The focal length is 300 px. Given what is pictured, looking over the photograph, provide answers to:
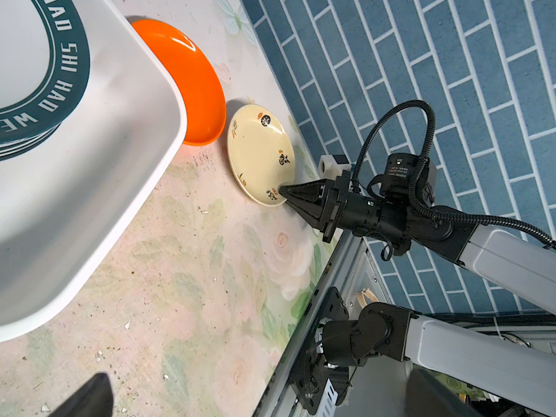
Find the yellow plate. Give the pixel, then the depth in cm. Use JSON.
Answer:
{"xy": [258, 150], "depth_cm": 48.6}

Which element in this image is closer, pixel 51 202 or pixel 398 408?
pixel 51 202

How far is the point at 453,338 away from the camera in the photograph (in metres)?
0.363

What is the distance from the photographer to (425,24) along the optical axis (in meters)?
0.528

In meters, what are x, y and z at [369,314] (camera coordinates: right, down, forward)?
(0.126, 0.140, 0.430)

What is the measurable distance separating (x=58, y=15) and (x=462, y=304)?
849mm

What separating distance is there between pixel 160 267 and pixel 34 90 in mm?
180

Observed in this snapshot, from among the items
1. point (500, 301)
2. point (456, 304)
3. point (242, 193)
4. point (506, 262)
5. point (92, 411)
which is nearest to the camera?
point (92, 411)

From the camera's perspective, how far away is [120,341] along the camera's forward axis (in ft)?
0.852

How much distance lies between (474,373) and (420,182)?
0.717 feet

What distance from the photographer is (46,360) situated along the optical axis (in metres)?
0.214

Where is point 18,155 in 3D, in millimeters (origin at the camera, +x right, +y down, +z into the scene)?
(-197, -37, 213)

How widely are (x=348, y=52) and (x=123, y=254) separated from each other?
53.3 centimetres

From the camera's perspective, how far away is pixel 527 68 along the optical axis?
49.7 centimetres

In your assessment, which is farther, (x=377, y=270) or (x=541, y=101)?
(x=377, y=270)

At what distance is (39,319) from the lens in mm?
162

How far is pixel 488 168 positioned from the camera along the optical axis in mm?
576

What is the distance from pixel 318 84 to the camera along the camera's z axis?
64.2 centimetres
